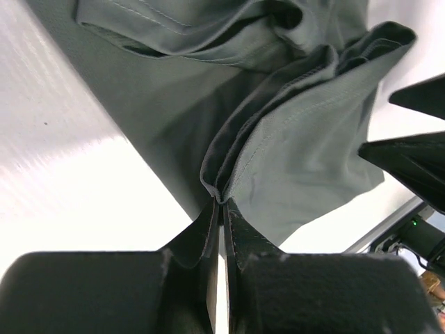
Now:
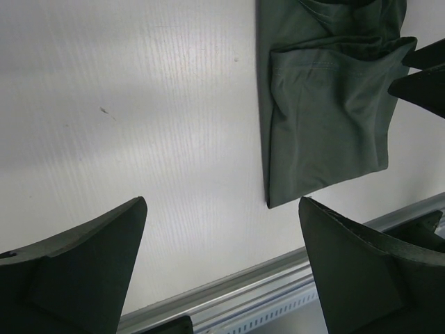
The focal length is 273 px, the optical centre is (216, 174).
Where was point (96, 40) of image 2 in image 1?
out of view
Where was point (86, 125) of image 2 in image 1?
out of view
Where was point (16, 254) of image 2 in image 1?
on the gripper
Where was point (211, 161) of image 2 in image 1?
hidden
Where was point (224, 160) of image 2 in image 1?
hidden
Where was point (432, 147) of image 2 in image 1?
hidden
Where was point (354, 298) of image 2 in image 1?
on the gripper
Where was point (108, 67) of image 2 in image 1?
out of view
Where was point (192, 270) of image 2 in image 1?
out of view
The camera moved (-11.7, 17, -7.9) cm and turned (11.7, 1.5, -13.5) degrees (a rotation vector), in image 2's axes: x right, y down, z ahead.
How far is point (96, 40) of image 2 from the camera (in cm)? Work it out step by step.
In image 1: out of view, so can't triangulate
Depth by eye ≈ 21.1 cm
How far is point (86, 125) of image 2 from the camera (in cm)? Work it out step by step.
In image 1: out of view, so can't triangulate
Depth by eye ≈ 23.6 cm
